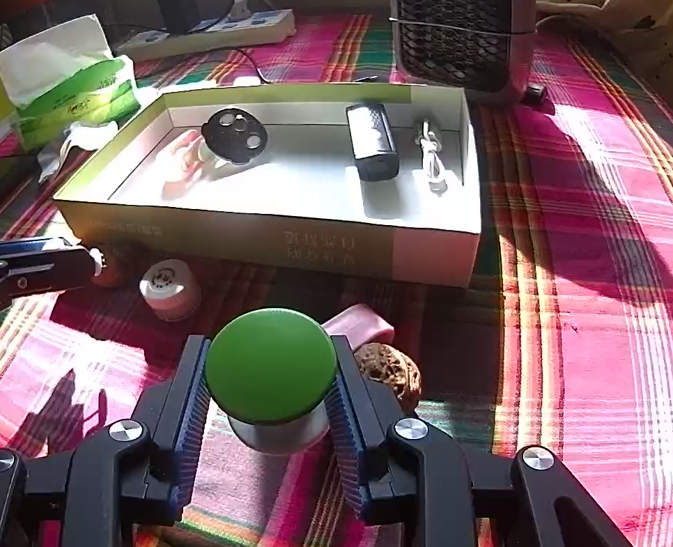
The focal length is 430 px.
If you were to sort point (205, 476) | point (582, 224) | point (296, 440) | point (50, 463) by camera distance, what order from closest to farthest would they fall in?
point (50, 463), point (296, 440), point (205, 476), point (582, 224)

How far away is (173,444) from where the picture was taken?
0.07 meters

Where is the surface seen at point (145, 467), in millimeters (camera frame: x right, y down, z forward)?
(-35, 39, 71)

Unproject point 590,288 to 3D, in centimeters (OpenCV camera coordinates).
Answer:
(13.2, 1.0, 19.3)

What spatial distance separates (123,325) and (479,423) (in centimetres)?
17.6

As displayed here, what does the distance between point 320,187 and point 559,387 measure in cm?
17.6

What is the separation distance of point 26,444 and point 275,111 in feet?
0.92

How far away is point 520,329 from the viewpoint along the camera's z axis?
18.3 cm

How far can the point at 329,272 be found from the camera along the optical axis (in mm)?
213

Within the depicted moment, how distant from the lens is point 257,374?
103 millimetres

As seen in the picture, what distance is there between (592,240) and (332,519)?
19.5cm

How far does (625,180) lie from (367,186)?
186 mm

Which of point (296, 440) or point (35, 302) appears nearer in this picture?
point (296, 440)

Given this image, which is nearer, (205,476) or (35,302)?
(205,476)

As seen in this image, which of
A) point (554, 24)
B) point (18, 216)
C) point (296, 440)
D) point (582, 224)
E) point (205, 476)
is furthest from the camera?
point (554, 24)

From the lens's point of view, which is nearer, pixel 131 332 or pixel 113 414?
pixel 113 414

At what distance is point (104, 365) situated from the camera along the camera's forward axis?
185mm

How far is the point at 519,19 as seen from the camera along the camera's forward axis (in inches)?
9.68

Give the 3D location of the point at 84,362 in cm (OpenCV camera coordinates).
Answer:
(-12.5, 4.8, 18.6)

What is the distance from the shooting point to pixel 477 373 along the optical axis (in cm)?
17.2

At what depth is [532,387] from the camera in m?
0.16

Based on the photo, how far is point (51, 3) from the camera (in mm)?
474

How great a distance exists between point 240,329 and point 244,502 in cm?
7.9
